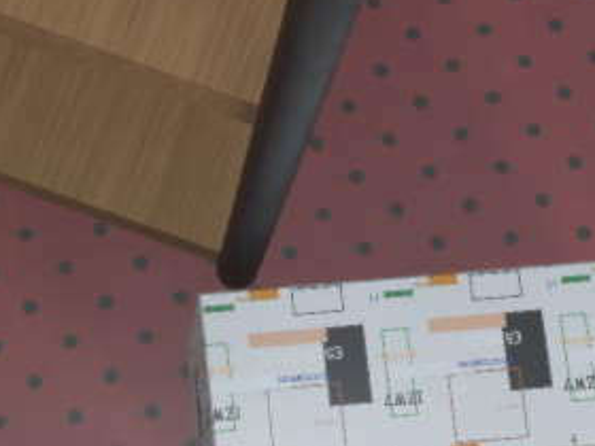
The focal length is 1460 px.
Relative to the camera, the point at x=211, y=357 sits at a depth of 481 mm.
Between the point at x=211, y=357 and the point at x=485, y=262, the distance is 161 mm.
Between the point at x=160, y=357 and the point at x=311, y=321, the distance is 106 mm.
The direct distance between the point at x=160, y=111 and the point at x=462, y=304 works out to 158 mm.
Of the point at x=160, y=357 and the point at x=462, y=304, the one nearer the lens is the point at x=462, y=304.
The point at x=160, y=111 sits 584 mm from the camera.
